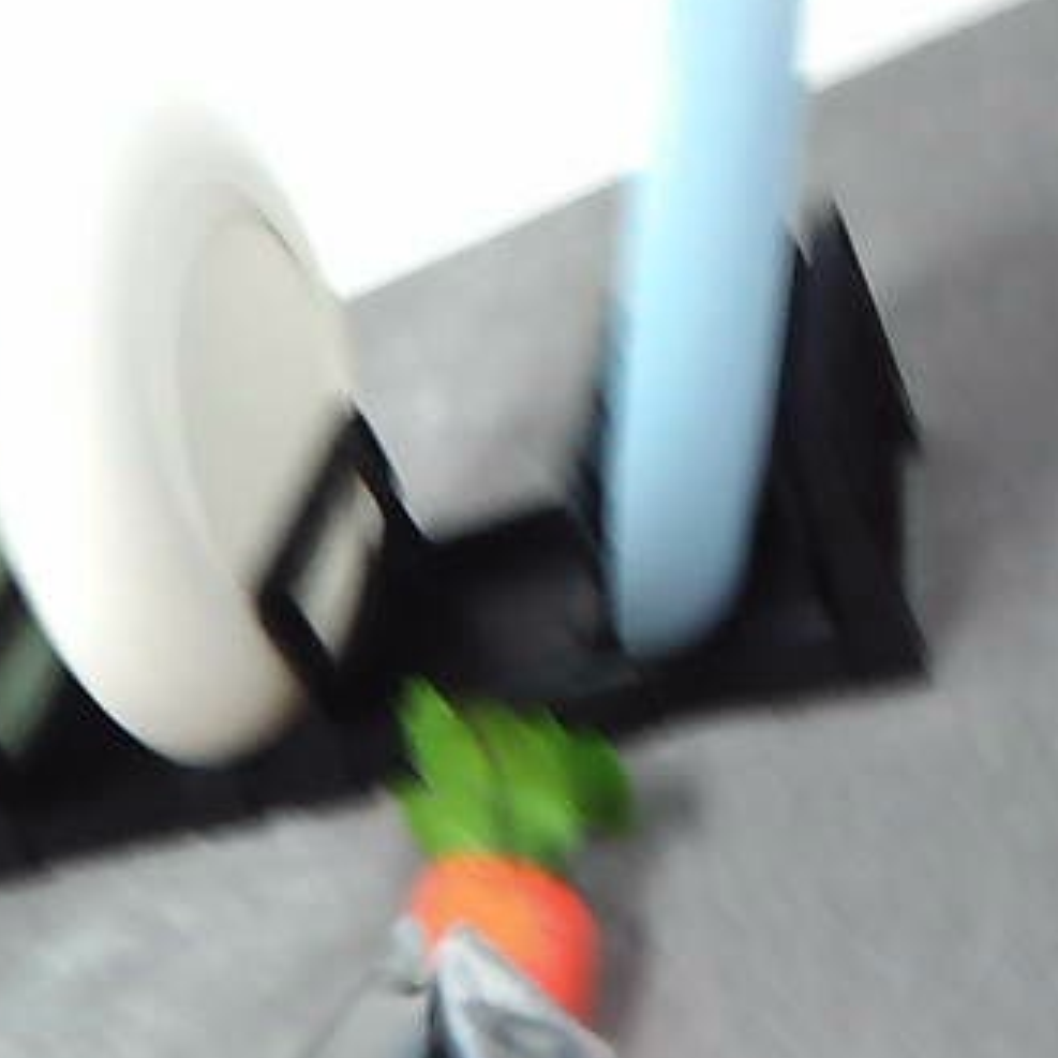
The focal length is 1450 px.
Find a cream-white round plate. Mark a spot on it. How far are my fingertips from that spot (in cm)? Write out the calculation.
Where the fingertips would meet: pixel (435, 973), depth ≈ 13.4 cm
Cream-white round plate: pixel (159, 374), depth ≈ 37.7 cm
Ahead = object depth − fingertip depth = 37.7 − 13.4 = 24.3 cm
Right of the fingertips ≈ -7.2 cm
Down from the fingertips ≈ -10.9 cm
Total distance = √(ahead² + right² + down²) = √(24.3² + (-7.2)² + (-10.9)²) = 27.6 cm
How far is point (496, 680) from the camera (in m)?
0.454
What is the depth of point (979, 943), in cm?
29.9
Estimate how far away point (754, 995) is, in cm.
31.7
